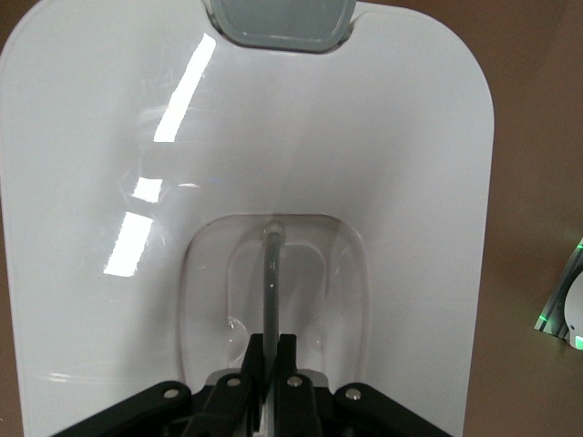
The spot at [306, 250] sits 8.3 inches from the camera.
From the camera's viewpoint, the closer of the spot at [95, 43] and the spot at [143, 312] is the spot at [95, 43].
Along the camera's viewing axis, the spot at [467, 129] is 7.9 inches out.
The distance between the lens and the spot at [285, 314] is 8.3 inches.
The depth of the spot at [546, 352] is 22.8 inches.
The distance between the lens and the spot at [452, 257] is 8.8 inches.
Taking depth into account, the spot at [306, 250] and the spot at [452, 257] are 3.7 inches apart.
